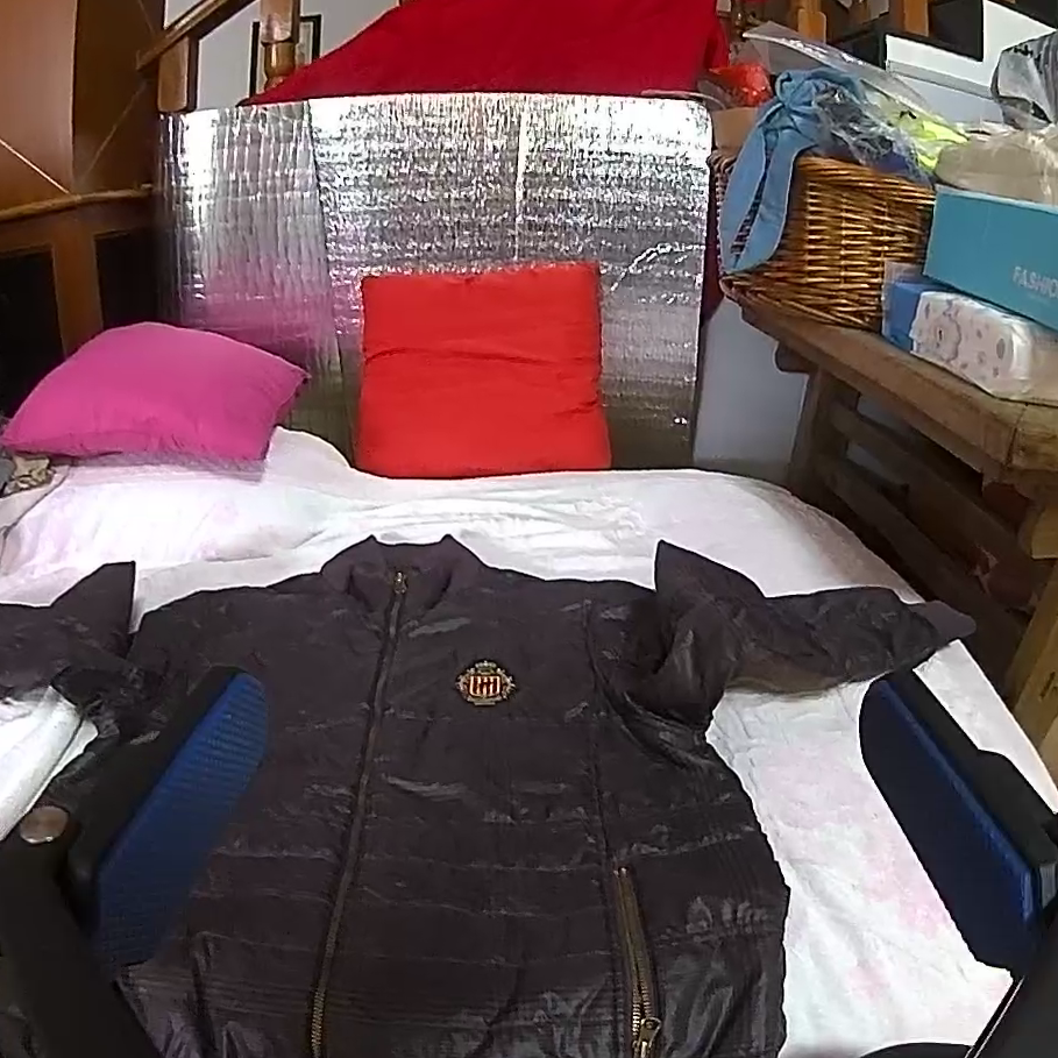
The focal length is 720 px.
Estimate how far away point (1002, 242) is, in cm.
59.2
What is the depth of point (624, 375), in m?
1.278
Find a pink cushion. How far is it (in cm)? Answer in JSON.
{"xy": [153, 388], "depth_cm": 80.9}
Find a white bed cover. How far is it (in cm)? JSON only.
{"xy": [851, 877], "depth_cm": 39.7}
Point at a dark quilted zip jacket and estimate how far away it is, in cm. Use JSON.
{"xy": [489, 897], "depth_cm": 37.1}
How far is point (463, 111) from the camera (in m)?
1.092
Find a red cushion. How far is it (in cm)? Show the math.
Position in the image: (483, 371)
Opposite edges: (362, 379), (601, 364)
Span in pixels = √((601 − 362)² + (379 − 364)²) = 239 px
Physical span ≈ 38.4 cm
Depth = focal length × physical span ÷ span in pixels = 720 × 38.4 ÷ 239 = 115.7 cm
